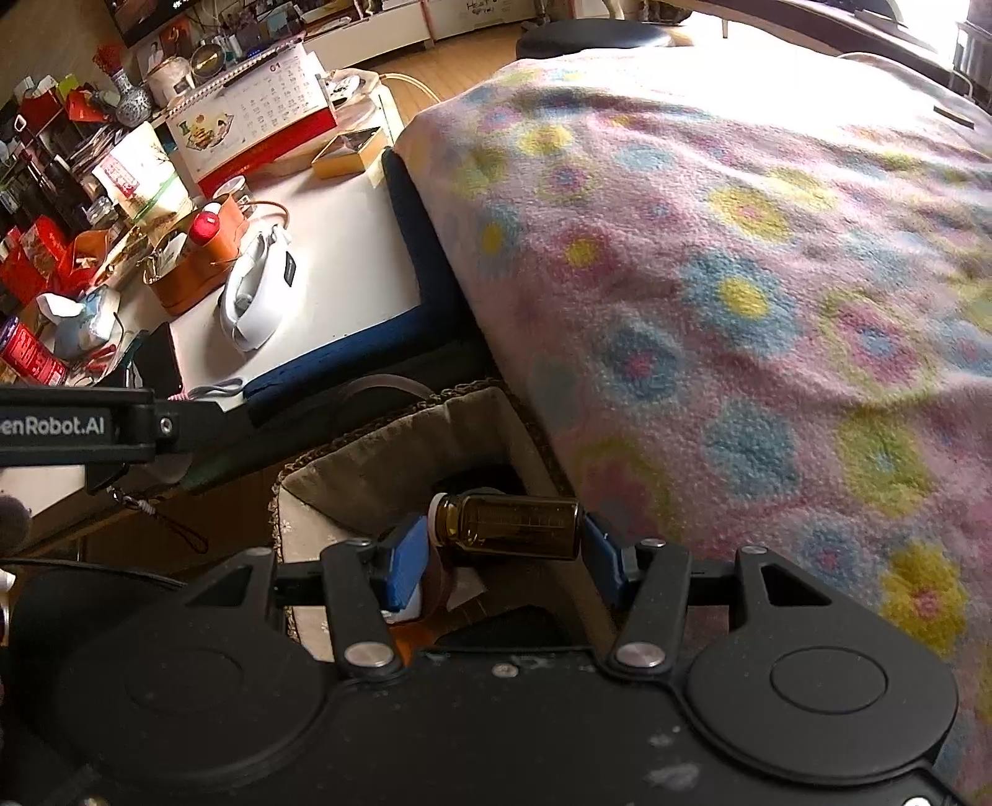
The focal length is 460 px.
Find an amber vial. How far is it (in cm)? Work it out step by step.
Position in the image: (477, 521)
Opposite edges: (502, 554), (505, 495)
Size in pixels = sqrt((505 - 502)^2 + (554 - 495)^2) = 59 px
Physical size ≈ 1.7 cm
Distance from the camera = focal length * physical size / size in pixels = 460 * 1.7 / 59 = 13.3 cm
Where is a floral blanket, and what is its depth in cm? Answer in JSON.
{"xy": [725, 264], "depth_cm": 23.0}
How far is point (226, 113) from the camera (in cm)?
50.7
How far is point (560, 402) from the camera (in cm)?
26.1
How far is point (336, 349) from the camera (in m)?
0.38
